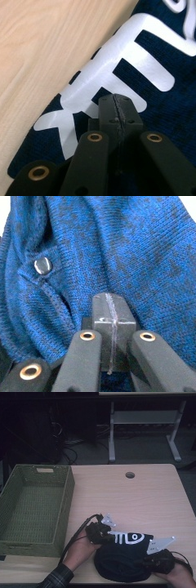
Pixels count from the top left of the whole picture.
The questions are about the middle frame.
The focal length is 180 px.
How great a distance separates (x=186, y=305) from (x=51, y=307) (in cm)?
9.4

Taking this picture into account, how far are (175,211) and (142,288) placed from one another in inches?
2.24

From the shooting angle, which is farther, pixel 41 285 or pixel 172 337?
pixel 41 285

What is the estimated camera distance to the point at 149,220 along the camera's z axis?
0.127 meters

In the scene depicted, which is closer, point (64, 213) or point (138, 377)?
point (138, 377)

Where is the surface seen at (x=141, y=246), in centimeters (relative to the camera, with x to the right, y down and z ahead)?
(3.1, -3.3, 12.6)

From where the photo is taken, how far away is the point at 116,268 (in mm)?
129

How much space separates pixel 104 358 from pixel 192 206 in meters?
0.115

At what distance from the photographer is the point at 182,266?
12.1 cm

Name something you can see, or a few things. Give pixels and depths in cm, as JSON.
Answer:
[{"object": "snap button", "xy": [42, 266], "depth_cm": 14.1}, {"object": "blue knit", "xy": [144, 257], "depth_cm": 12.6}]

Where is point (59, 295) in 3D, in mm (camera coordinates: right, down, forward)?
(-30, 1, 137)

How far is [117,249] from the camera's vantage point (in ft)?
0.427

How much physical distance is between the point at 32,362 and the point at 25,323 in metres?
0.079

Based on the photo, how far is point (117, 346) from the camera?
0.079m

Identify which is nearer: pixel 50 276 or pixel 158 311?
pixel 158 311

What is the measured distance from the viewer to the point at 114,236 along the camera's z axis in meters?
0.133

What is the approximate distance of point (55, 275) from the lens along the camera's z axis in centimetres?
14.1

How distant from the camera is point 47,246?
149 mm
